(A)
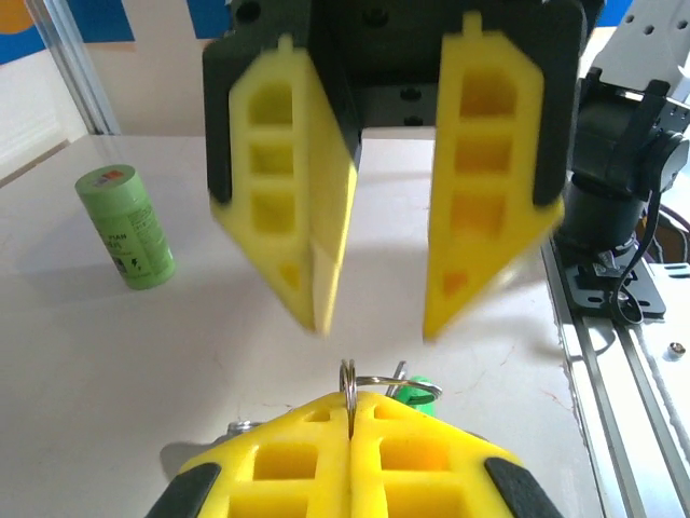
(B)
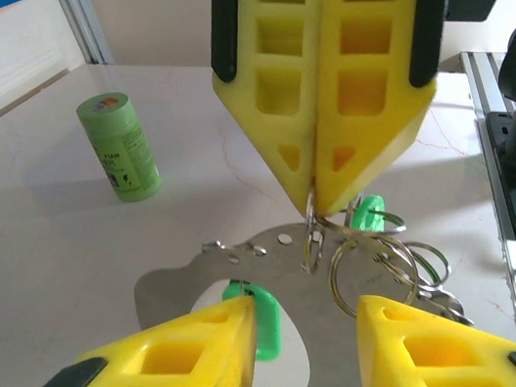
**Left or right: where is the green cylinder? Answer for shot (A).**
Left.

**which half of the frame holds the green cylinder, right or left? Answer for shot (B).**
Left.

